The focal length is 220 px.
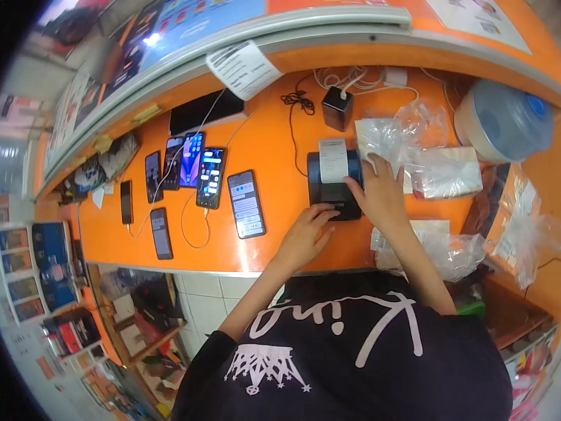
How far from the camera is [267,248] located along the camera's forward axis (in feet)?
1.863

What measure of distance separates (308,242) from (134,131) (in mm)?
803

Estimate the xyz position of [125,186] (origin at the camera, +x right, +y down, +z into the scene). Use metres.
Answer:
(-0.641, -0.095, 0.705)

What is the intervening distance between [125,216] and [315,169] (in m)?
0.777

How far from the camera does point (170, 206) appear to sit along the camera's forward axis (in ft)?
2.127

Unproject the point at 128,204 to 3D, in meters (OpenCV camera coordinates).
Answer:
(-0.618, -0.024, 0.705)

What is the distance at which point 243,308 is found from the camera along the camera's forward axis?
35.7 centimetres

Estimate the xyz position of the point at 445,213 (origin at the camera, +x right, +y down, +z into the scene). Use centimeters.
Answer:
(44.5, 0.8, 45.8)

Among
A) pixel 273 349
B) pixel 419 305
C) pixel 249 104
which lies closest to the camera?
pixel 273 349

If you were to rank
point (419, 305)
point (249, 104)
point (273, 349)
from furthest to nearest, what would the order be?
point (249, 104) → point (419, 305) → point (273, 349)

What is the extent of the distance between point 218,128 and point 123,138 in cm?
41.8

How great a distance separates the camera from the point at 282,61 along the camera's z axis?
0.667 feet

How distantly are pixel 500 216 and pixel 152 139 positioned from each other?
1048 mm

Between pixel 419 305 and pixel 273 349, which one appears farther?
pixel 419 305

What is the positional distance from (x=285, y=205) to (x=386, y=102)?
1.268ft

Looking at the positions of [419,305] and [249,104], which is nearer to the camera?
[419,305]

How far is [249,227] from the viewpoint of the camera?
56.4 centimetres

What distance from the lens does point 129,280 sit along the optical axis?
47.71 inches

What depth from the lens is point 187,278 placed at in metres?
1.560

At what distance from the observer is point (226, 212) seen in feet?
1.929

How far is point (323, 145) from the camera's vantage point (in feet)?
1.465

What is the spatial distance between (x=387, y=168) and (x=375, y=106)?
23.6cm
